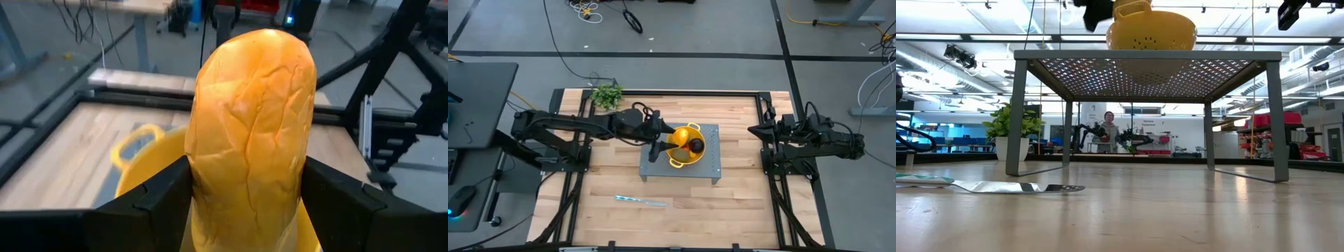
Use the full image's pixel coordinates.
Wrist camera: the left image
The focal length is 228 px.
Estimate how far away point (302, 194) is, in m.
0.099
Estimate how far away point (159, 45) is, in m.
3.016
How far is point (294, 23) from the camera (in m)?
3.546
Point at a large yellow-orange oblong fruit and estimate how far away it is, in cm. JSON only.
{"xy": [253, 132], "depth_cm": 8.3}
